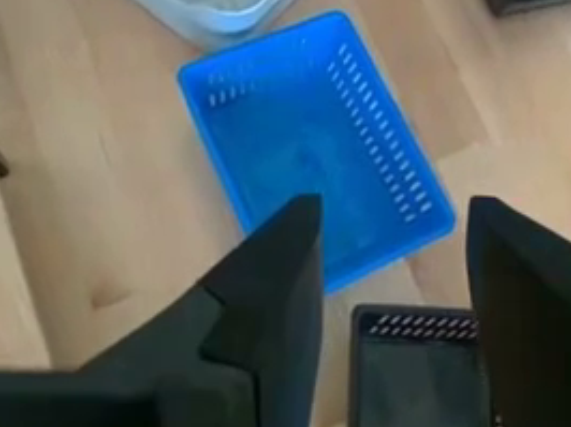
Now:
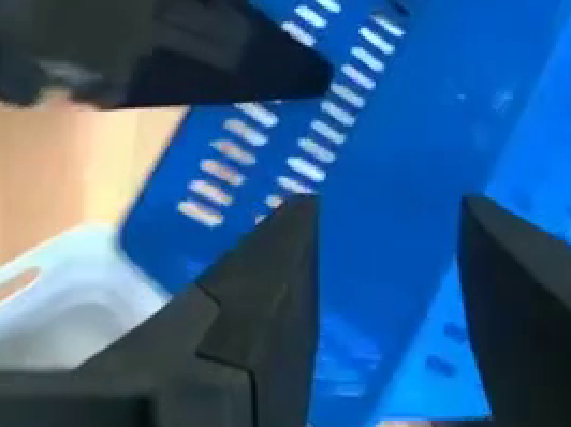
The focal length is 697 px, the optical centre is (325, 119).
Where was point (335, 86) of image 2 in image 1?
out of view
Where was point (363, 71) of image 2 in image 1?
out of view
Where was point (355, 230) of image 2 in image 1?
out of view
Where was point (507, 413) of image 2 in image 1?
on the gripper
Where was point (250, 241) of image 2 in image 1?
on the gripper
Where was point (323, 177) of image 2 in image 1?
out of view
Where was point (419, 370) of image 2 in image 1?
out of view
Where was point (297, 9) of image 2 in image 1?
out of view
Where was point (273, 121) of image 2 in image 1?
out of view
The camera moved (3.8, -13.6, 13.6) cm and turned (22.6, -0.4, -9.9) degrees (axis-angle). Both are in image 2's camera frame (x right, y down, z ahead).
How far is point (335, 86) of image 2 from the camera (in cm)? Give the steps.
In image 1: out of view, so can't triangulate
Depth by eye ≈ 25.5 cm
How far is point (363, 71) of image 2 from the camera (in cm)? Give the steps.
In image 1: out of view, so can't triangulate
Depth by eye ≈ 26.0 cm
